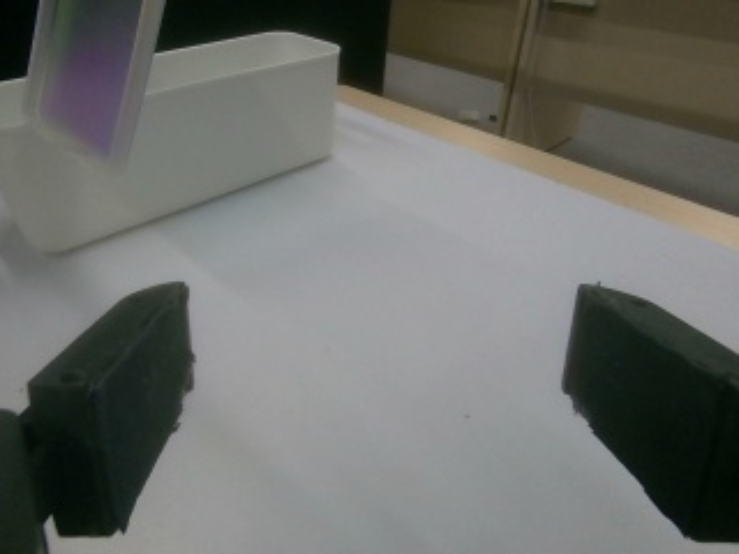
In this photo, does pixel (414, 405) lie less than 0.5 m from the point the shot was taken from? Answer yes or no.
yes
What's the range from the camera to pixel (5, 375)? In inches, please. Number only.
9
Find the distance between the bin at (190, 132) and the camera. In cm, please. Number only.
34
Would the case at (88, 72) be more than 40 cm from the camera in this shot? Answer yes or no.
no
